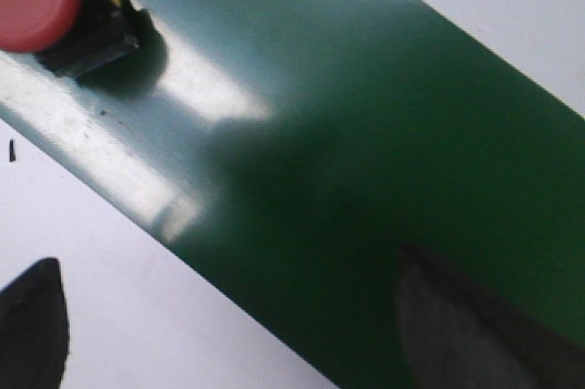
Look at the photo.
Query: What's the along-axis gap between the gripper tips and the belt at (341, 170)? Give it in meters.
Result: about 0.114 meters
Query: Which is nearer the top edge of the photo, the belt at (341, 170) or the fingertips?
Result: the belt at (341, 170)
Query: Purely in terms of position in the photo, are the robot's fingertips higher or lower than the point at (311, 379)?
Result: higher
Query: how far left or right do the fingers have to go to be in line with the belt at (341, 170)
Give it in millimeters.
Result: right 44 millimeters
